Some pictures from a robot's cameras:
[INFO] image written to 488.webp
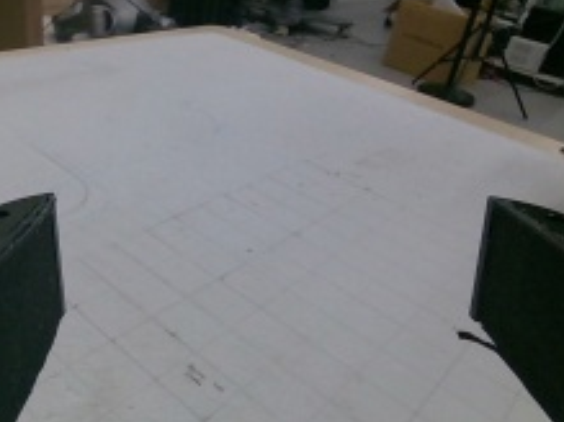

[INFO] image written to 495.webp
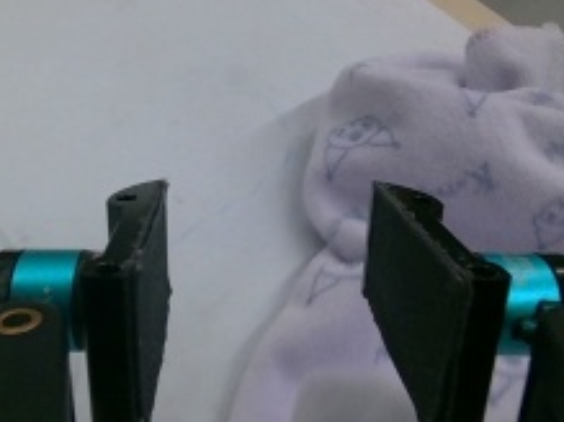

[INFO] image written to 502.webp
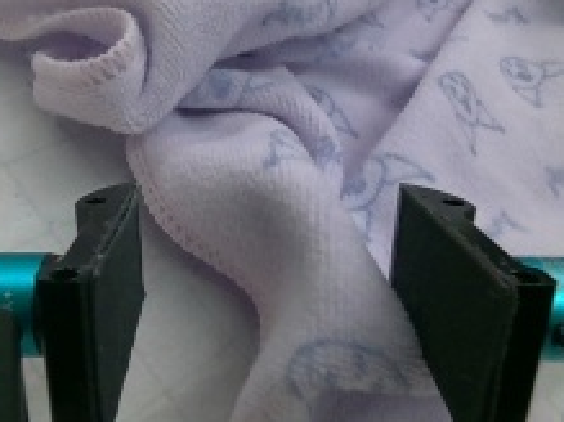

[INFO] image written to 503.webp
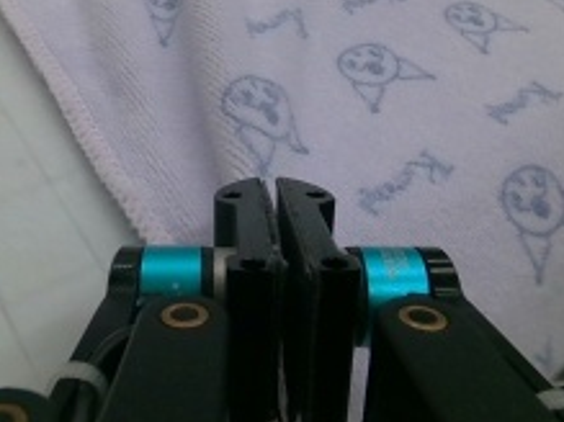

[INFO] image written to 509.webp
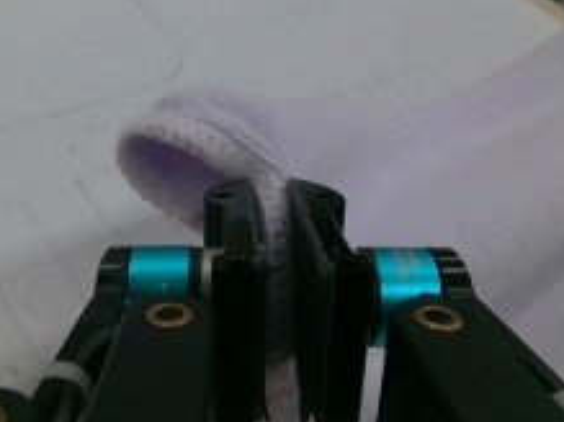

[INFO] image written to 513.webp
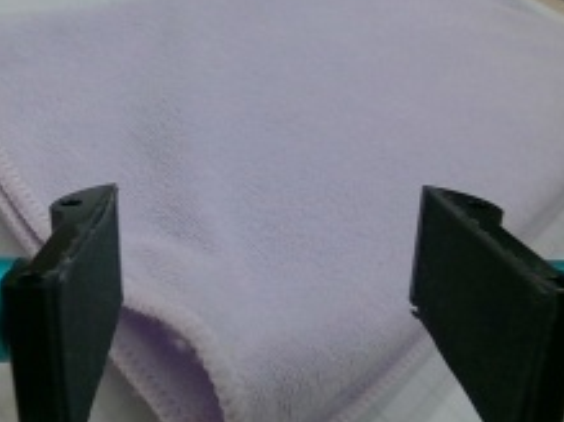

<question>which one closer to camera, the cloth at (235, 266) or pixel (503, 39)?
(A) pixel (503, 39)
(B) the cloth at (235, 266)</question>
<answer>(B)</answer>
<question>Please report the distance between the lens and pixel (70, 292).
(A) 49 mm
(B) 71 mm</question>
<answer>(B)</answer>
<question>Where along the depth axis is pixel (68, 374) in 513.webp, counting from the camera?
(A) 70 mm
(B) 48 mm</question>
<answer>(A)</answer>
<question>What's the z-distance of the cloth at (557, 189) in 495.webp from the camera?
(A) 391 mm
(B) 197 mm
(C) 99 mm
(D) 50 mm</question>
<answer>(B)</answer>
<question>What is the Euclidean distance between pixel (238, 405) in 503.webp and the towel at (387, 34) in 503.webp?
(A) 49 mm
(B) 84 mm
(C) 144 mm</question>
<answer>(C)</answer>
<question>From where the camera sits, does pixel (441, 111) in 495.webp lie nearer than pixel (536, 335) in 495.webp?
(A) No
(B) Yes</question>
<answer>(A)</answer>
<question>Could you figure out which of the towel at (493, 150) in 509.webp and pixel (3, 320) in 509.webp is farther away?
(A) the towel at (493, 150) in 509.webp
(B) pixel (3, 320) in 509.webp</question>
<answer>(A)</answer>
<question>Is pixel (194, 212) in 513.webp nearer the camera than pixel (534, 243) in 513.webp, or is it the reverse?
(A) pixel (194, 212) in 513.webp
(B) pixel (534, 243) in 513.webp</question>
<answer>(A)</answer>
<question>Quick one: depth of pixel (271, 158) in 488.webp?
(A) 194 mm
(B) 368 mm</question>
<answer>(B)</answer>
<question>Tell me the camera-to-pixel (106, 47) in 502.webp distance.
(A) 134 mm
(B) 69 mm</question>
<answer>(A)</answer>
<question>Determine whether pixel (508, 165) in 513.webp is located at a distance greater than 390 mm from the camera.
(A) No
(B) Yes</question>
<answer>(A)</answer>
